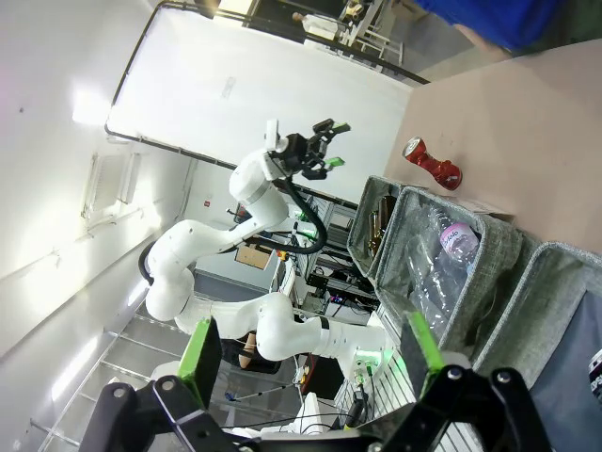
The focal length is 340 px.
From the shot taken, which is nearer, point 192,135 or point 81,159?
point 192,135

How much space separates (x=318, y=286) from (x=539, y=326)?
6.932ft

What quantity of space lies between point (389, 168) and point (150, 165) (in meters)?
3.26

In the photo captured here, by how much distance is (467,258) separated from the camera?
1.607 feet

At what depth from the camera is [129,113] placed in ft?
5.79

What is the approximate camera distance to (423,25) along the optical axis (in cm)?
327.5

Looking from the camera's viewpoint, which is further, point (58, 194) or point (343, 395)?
point (58, 194)

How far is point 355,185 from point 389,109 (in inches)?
21.61

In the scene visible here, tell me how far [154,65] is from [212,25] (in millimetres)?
430

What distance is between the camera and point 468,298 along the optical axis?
0.38 metres

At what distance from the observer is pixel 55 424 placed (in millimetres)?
2092

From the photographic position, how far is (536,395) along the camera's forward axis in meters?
0.30

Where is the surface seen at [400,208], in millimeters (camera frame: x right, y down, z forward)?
(186, -48, 631)

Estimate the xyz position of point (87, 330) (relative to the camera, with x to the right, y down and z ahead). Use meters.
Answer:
(-2.135, 0.958, 2.840)

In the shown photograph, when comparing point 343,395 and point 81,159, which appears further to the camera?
point 81,159

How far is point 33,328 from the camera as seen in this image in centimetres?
187.1

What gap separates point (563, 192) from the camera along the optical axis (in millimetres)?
358

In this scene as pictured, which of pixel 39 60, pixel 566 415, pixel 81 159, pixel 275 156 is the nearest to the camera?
pixel 566 415

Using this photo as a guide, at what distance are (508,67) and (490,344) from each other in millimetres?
527

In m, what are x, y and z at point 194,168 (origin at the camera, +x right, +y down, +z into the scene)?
(-1.620, -0.983, 4.881)

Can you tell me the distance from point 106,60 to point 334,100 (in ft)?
5.62

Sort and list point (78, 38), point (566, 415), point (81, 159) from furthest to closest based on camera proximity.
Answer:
1. point (81, 159)
2. point (78, 38)
3. point (566, 415)

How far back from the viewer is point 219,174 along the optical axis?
493.4 centimetres
